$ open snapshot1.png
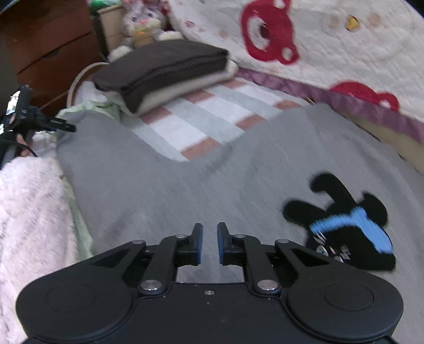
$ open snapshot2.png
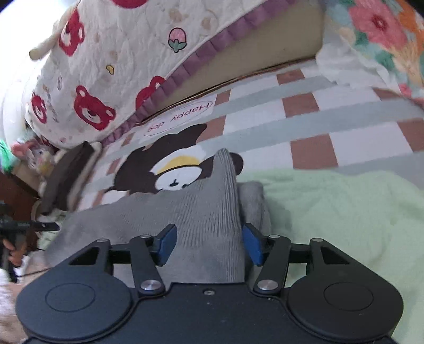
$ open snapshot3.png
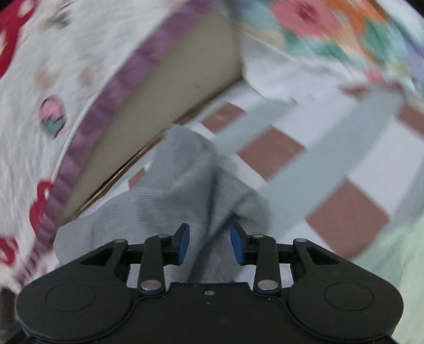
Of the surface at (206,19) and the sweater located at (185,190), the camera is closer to the sweater located at (185,190).
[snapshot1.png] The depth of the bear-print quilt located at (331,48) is 33.0 centimeters.
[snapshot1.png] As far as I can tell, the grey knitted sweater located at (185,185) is 30.3 centimeters from the camera.
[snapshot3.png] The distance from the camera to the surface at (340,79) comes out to 21.9 centimeters.
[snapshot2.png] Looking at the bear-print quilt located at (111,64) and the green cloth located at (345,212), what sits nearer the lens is the green cloth.
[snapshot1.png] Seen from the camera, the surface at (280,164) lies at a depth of 31.2 centimeters.
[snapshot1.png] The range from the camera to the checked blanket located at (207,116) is 44.2 centimeters.
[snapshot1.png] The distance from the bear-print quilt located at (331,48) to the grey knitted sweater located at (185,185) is 46.9 centimeters.
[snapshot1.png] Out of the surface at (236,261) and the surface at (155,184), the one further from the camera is the surface at (155,184).
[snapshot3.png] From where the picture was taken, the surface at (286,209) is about 16.8 centimeters away.
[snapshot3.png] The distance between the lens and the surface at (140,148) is 39.9 centimeters.
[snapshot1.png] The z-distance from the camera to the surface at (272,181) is 29.2 centimeters.
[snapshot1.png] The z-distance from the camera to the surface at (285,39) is 41.6 centimeters.
